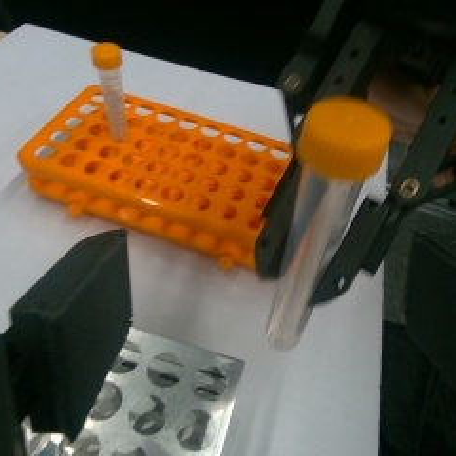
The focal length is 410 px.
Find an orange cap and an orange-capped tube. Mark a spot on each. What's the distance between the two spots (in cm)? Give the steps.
Orange cap: pixel (344, 137), depth ≈ 9.4 cm
Orange-capped tube: pixel (107, 57), depth ≈ 29.1 cm
Gap across the image ≈ 15.2 cm
Depth gap = 29.1 − 9.4 = 19.7 cm
Total distance = √(gap across the image² + depth gap²) = √(15.2² + 19.7²) = 24.9 cm
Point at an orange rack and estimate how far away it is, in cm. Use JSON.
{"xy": [179, 183], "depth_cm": 33.4}
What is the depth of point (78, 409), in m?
0.073
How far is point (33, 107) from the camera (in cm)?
44.3
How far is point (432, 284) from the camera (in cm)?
8.6
